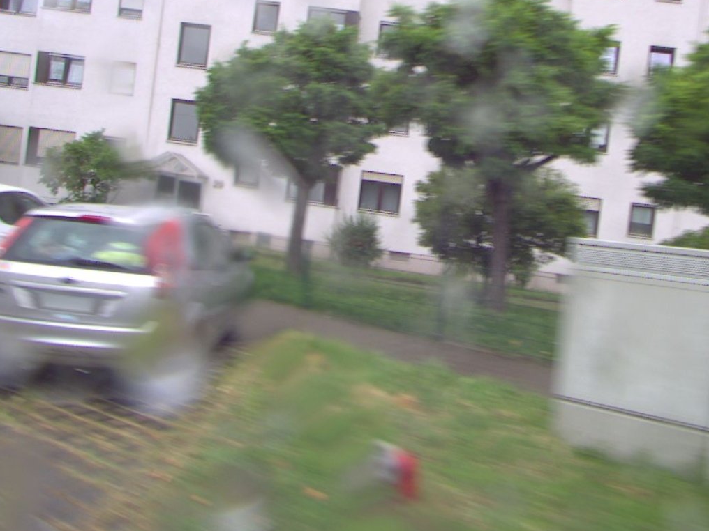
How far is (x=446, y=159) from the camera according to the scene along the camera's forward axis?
11.2 meters

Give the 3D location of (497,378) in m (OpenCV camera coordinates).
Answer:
(1.58, 1.20, 7.53)

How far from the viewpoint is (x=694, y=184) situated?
362 inches

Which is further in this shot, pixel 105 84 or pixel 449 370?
pixel 105 84

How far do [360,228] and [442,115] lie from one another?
14103 mm

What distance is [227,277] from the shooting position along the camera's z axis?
23.0 feet

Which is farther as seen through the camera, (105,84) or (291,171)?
(105,84)

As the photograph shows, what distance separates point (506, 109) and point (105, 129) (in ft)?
68.1

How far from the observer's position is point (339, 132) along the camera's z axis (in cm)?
1265

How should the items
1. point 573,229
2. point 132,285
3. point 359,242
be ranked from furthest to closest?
point 359,242 → point 573,229 → point 132,285

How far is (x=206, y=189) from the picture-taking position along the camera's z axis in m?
26.0

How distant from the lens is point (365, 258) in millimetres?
23657

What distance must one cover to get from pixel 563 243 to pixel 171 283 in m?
9.36

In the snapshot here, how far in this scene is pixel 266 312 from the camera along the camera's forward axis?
10.6 metres

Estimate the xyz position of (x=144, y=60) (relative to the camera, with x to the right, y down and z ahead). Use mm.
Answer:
(-7728, -7318, 26141)

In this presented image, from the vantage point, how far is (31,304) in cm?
527

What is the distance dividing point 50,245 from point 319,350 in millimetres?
2966

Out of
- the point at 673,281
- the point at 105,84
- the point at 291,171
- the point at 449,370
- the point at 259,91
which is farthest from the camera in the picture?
the point at 105,84

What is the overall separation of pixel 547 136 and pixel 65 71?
22.9 m

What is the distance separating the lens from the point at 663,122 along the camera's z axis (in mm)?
9308

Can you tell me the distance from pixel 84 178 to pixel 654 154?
21.5 metres

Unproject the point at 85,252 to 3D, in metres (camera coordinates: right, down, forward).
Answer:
(-1.99, -0.09, 5.32)

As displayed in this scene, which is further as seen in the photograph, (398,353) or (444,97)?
(444,97)
